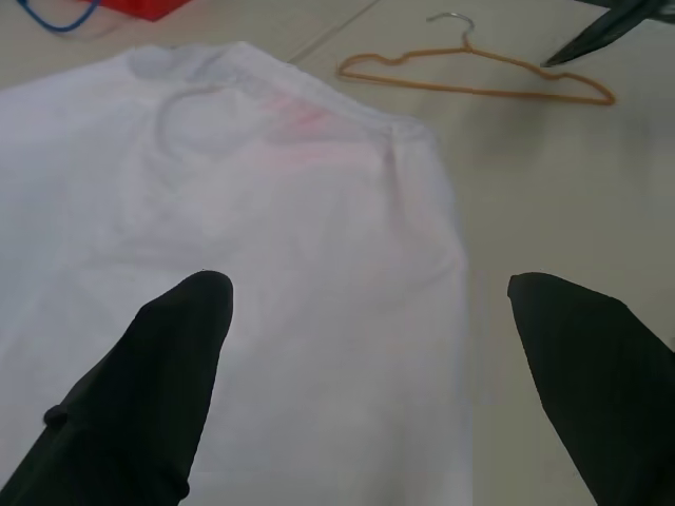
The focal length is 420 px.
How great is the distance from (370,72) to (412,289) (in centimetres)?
26.0

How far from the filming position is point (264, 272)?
0.870 feet

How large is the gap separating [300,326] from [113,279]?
125 millimetres

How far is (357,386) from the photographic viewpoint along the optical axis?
0.754 feet

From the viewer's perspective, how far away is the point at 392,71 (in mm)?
424

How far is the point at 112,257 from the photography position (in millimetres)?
273

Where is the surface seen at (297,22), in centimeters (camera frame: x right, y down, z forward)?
(-4.6, -26.9, 47.6)

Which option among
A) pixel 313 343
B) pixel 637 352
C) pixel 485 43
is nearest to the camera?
pixel 637 352

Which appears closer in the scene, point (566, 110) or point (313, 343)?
point (313, 343)

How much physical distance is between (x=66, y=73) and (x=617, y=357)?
492 mm

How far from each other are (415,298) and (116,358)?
0.710 feet

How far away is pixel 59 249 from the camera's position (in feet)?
0.912

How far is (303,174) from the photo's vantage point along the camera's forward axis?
311 millimetres

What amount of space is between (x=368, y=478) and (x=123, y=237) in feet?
0.712

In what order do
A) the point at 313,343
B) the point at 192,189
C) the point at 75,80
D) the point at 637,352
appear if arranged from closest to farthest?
the point at 637,352 → the point at 313,343 → the point at 192,189 → the point at 75,80

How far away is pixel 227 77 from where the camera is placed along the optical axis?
390mm

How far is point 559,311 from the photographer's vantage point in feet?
0.269

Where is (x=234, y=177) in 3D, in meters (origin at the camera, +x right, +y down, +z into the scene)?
(-0.077, -0.058, 0.310)

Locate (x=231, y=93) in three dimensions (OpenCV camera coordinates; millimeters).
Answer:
(-94, -143, 366)

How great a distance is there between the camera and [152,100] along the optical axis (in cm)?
37.9

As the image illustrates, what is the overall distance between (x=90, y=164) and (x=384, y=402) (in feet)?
0.945

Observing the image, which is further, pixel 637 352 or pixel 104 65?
pixel 104 65

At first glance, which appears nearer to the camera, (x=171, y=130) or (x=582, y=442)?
(x=582, y=442)
